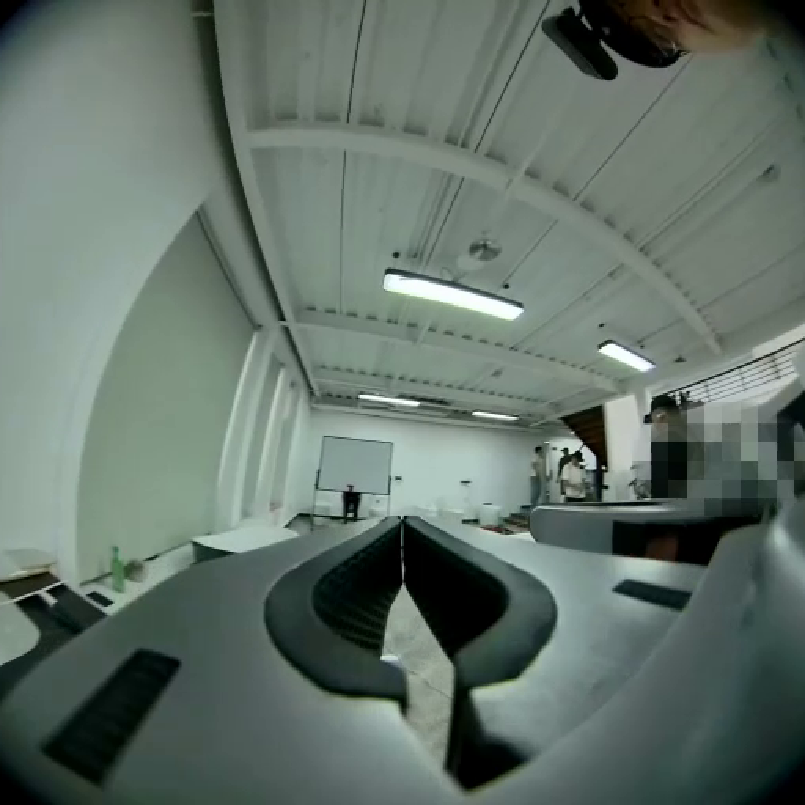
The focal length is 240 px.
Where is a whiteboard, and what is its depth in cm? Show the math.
Pixel: (354, 467)
Edge pixels: (320, 462), (391, 469)
Apparent size = sqrt((391 - 320)^2 + (469 - 462)^2) = 71 px
True size ≈ 118.8 cm
Depth = focal length * true size / apparent size = 240 * 118.8 / 71 = 401.6 cm
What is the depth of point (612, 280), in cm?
165.1
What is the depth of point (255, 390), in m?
2.185
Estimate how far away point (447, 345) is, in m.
2.858
